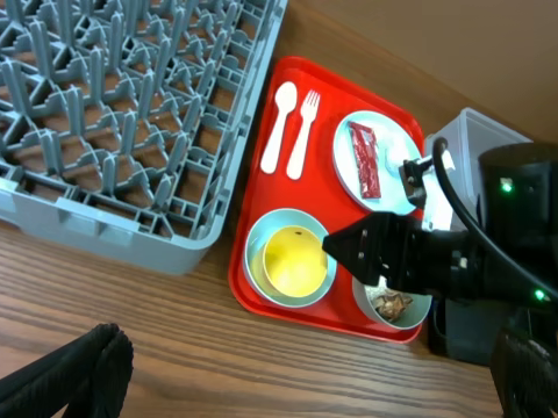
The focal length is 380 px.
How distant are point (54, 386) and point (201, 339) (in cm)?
37.1

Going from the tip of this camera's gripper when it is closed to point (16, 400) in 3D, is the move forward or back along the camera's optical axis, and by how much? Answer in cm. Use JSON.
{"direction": "back", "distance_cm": 3.0}

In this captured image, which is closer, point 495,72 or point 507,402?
point 507,402

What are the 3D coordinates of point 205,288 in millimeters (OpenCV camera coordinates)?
(-84, 91, 442)

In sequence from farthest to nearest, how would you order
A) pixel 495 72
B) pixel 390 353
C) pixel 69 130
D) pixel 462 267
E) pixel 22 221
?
1. pixel 495 72
2. pixel 390 353
3. pixel 69 130
4. pixel 22 221
5. pixel 462 267

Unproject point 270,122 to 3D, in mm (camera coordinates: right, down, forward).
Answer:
(-11, -125, 547)

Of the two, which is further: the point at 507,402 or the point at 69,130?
the point at 69,130

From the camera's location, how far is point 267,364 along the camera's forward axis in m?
0.443

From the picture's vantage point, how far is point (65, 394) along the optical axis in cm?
7.6

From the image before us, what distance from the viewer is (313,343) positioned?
0.473 m

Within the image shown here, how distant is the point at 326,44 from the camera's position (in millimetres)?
658

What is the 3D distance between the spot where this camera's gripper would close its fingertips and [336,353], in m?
0.421

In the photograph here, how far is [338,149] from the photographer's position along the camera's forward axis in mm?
585

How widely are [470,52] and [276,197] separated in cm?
50.3

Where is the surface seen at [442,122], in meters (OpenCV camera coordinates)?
(0.327, -0.173, 0.727)

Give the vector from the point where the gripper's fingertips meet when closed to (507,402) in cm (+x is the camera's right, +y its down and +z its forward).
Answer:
(4.6, 1.1, -1.2)

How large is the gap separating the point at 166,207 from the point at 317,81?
332mm

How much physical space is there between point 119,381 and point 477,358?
617mm

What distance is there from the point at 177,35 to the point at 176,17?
2.2 cm

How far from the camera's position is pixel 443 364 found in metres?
0.542

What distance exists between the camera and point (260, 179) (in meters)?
0.514

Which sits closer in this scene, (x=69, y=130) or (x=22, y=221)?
(x=22, y=221)

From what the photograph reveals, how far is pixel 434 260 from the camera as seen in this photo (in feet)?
1.006

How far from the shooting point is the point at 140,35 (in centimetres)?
49.9

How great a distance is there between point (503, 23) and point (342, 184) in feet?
1.390

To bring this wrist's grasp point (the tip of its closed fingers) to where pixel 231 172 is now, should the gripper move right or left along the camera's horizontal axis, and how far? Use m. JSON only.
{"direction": "left", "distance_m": 0.054}

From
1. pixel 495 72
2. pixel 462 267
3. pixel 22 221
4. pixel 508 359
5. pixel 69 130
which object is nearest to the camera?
pixel 508 359
